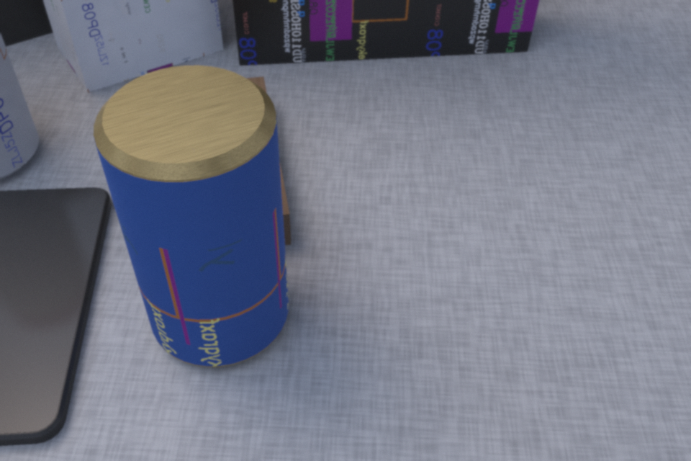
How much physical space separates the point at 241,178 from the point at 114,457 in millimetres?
135

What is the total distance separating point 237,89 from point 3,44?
186 millimetres

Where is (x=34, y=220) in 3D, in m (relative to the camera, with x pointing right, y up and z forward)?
(-0.164, 0.005, 0.377)

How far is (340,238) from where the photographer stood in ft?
1.259

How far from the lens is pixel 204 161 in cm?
24.1

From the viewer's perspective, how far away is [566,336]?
13.47 inches

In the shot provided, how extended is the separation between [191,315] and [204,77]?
9.6 cm

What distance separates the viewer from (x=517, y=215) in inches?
15.68

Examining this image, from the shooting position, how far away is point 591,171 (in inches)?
16.71

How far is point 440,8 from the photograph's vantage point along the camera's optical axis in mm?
478

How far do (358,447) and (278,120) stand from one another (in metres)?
0.226

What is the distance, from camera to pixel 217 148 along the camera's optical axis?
0.245 metres

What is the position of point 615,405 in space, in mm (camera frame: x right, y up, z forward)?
(120, -77, 317)

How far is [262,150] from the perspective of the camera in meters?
0.253

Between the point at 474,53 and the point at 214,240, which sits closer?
the point at 214,240

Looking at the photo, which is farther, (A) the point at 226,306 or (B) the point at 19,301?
(B) the point at 19,301

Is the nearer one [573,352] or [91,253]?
[573,352]

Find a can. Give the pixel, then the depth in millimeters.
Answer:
(199, 209), 250 millimeters
